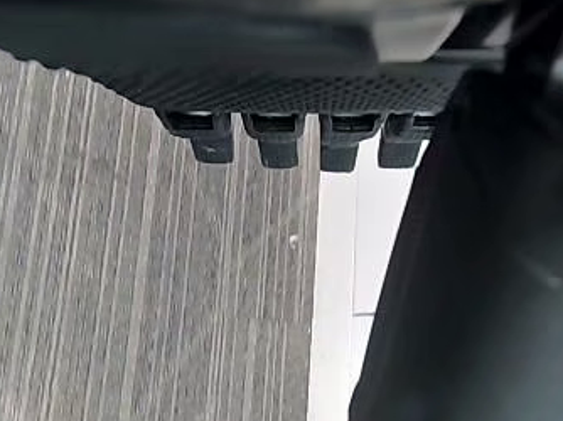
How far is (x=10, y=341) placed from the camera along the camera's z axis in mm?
553

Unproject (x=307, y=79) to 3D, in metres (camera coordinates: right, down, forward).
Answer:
(0.004, -0.017, 0.069)

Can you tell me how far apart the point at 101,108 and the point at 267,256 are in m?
0.309

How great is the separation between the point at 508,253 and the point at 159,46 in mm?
43

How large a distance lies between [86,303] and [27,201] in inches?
5.39

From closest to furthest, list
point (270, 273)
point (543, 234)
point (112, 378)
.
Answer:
point (543, 234) → point (112, 378) → point (270, 273)

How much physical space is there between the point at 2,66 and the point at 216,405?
0.500 meters

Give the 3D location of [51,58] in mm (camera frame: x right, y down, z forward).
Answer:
(-28, -19, 65)

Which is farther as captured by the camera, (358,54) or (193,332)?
(193,332)

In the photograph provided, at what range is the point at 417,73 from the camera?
0.064 m

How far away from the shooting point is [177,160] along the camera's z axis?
0.717 m

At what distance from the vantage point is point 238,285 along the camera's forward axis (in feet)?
2.424

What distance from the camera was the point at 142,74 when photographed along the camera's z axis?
70 mm

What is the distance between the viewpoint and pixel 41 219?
599 mm

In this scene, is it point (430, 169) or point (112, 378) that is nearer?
point (430, 169)

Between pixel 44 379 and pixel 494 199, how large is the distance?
2.051ft

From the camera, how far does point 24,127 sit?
60.8 cm

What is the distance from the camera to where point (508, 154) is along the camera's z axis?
0.045 m

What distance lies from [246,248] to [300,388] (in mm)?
237

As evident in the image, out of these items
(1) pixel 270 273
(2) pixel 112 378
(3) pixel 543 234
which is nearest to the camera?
(3) pixel 543 234

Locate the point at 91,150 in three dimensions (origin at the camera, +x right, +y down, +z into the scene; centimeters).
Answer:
(-23.8, -7.4, 64.9)

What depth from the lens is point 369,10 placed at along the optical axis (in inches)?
1.95

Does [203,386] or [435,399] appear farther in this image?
[203,386]
